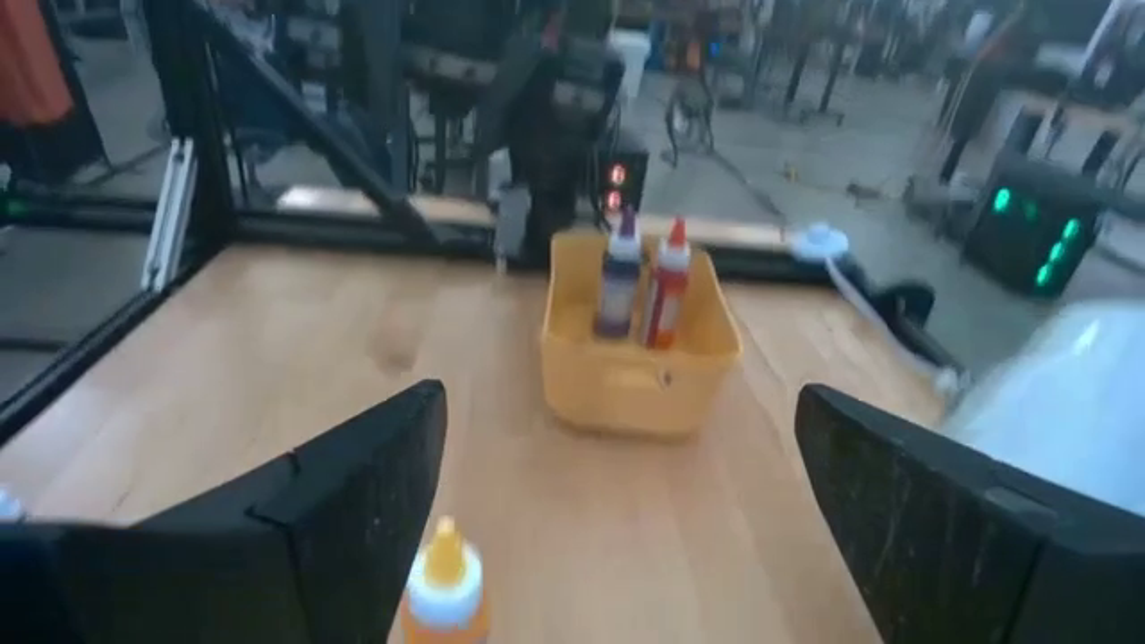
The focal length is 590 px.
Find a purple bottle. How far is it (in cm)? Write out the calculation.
Position in the image: (621, 256)
Opposite edges: (611, 337), (629, 207)
Size in pixels = √((629 − 611)² + (337 − 207)²) = 131 px
Physical size ≈ 11.1 cm
Distance = focal length × physical size ÷ size in pixels = 590 × 11.1 ÷ 131 = 50.0 cm
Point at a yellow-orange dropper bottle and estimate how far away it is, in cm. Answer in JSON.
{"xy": [442, 607], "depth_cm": 20.3}
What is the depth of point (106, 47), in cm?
356.7
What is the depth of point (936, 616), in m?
0.072
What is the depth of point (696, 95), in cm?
392.6
